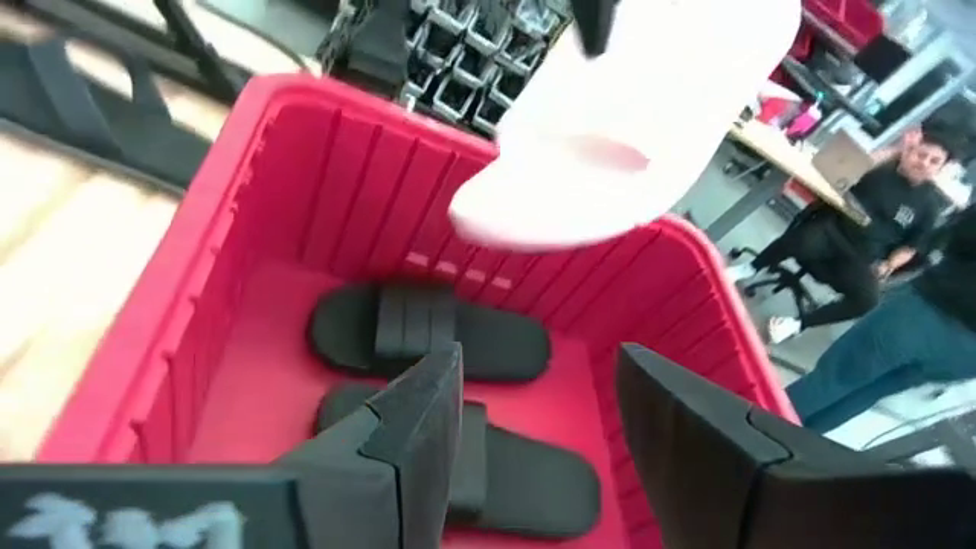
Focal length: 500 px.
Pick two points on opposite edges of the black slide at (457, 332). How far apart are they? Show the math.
Actual size: about 26.0 cm
Endpoints: (308, 327), (548, 336)
Size in pixels = sqrt((548 - 308)^2 + (336 - 327)^2) = 240 px
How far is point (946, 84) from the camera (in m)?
4.276
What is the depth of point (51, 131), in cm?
44.8
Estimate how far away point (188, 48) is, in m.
0.551
